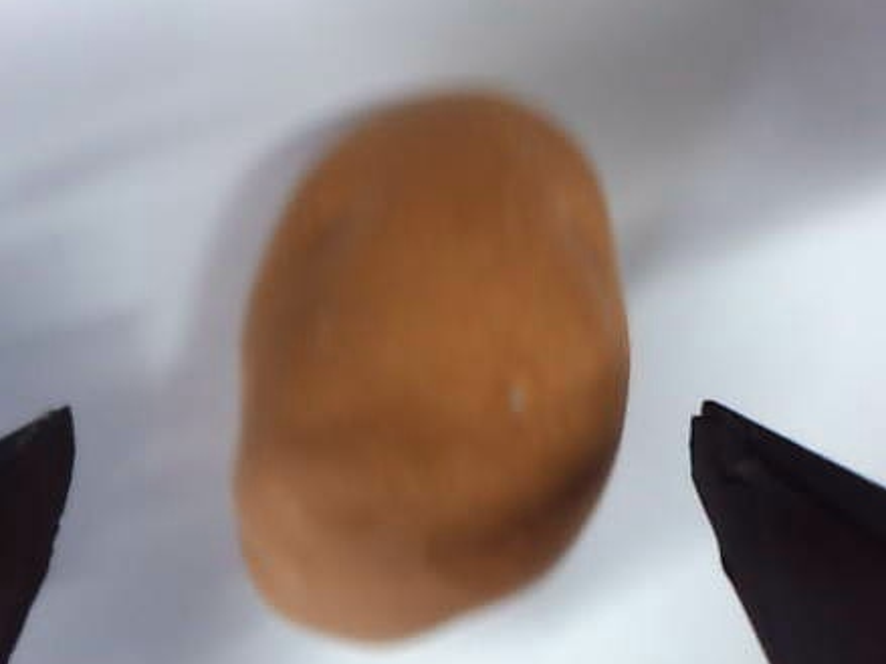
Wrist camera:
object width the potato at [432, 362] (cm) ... 6.8
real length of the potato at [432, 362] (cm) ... 10.1
